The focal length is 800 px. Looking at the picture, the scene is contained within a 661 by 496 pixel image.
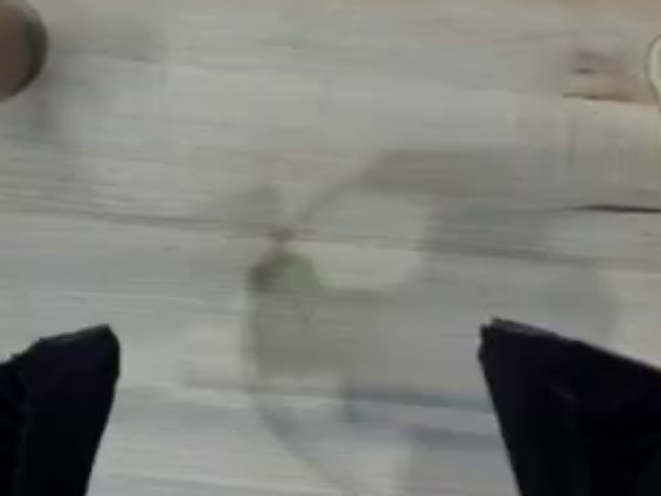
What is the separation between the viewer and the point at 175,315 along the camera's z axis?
1.477 feet

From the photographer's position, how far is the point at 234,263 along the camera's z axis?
450mm

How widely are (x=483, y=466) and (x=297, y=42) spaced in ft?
0.859

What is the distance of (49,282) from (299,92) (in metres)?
0.178

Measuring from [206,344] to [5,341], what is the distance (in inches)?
4.57

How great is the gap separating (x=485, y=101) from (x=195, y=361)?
0.218 metres

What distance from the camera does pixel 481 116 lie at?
1.478 feet

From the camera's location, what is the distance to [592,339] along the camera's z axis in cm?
45.8

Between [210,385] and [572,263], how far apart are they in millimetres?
216

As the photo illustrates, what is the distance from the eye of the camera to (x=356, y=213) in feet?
1.479

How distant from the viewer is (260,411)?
45.4 centimetres

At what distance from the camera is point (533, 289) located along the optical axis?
0.455 metres

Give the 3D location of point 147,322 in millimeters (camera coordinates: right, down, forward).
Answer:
(-105, 42, 450)

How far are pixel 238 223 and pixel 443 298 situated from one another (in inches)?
4.85

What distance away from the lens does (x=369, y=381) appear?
455mm

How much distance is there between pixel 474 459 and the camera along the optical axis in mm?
458

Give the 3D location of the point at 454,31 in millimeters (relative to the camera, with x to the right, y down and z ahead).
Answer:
(68, -118, 448)

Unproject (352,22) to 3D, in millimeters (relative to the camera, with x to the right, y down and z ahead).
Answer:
(11, -123, 446)
